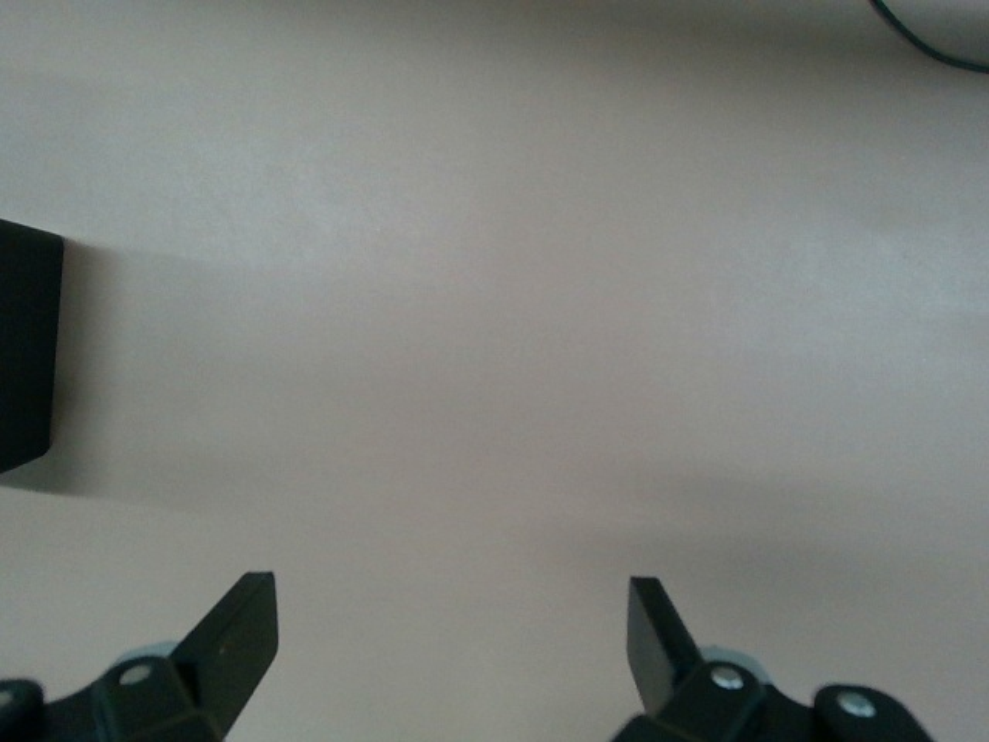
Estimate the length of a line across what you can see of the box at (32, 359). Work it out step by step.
Actual size ≈ 21.9 cm
Edges: (32, 228), (32, 461)
Size in the image = 461 − 228 = 233 px
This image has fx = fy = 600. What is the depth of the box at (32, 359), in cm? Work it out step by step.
Depth = focal length × actual size / size in the image = 600 × 21.9 / 233 = 56.4 cm
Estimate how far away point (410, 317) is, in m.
0.575
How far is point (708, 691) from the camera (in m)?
0.101
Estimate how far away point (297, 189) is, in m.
0.568
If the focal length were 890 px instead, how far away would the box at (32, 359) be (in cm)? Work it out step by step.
Depth = focal length × actual size / size in the image = 890 × 21.9 / 233 = 83.7 cm
